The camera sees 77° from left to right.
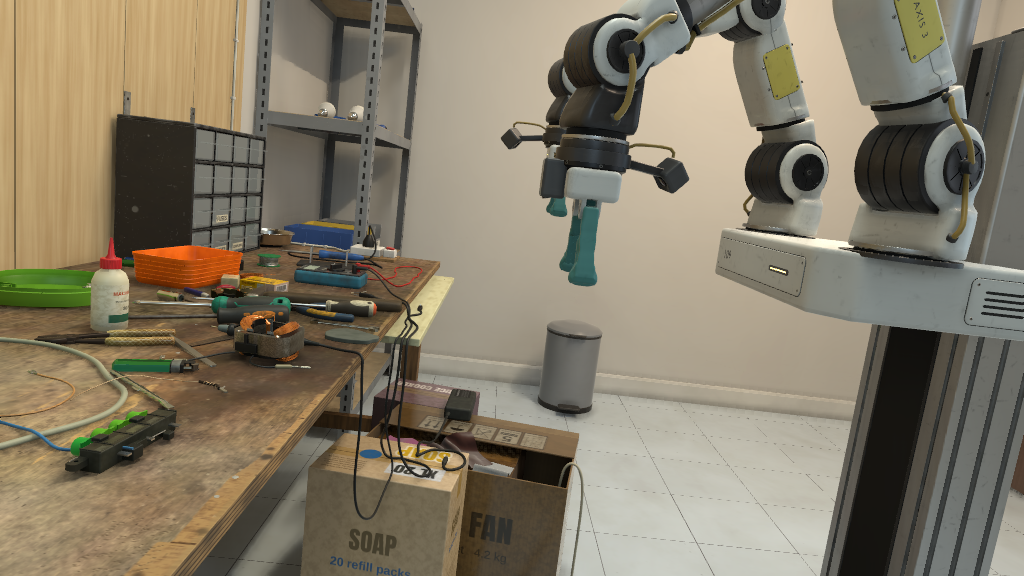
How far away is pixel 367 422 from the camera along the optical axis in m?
1.977

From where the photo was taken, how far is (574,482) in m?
2.176

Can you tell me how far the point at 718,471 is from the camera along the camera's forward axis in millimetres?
2412

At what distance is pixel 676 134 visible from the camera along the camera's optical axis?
9.904 ft

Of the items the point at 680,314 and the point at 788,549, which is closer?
the point at 788,549

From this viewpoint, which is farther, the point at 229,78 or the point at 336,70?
the point at 336,70

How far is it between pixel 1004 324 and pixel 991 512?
12.69 inches

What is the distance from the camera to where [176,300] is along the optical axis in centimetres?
104.7

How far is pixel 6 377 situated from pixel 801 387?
127.51 inches

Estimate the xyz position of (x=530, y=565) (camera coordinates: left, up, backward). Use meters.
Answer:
(-0.039, -0.582, -1.362)

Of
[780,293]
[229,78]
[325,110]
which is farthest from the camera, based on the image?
[325,110]

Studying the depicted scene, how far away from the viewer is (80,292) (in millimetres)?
941

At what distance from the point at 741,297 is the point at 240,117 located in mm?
2331

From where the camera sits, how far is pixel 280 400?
0.682m

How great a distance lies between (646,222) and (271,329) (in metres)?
2.456

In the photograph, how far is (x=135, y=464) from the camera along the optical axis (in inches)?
20.11

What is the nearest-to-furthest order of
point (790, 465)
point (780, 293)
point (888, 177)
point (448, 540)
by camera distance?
point (888, 177) < point (780, 293) < point (448, 540) < point (790, 465)

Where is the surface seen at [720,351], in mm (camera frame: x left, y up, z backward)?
(-1022, -311, -3183)

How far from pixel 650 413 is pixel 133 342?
2.498 meters

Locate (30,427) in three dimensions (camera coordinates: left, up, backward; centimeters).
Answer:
(40.9, -11.9, -55.2)

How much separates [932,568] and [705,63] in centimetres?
252.3

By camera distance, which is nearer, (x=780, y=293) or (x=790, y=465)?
(x=780, y=293)

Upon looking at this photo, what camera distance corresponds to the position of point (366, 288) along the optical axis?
4.522 feet
